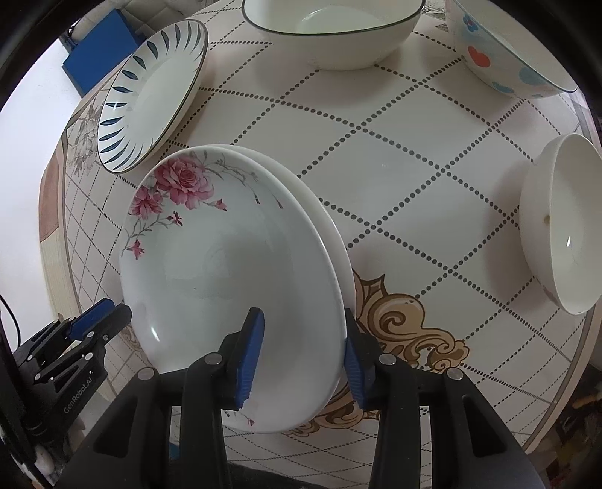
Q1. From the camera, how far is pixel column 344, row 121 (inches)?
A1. 5.3in

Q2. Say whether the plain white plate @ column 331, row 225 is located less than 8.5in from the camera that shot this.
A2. Yes

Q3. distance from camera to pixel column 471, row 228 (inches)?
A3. 4.9in

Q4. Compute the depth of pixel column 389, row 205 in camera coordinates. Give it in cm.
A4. 13.7cm

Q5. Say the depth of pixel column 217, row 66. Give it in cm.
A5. 14.8cm

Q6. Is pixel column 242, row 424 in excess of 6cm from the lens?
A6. Yes

